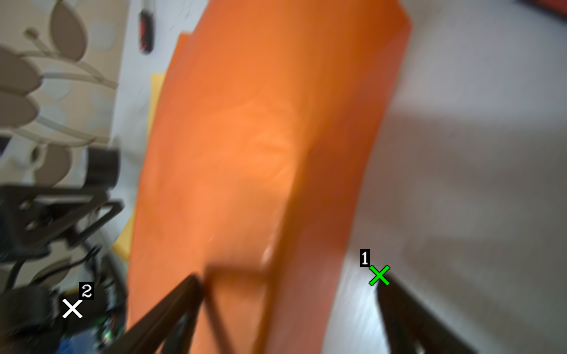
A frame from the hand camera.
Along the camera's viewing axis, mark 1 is 12.0 cm out.
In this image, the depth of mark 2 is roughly 32.7 cm.
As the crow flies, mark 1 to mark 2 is 48.6 cm.
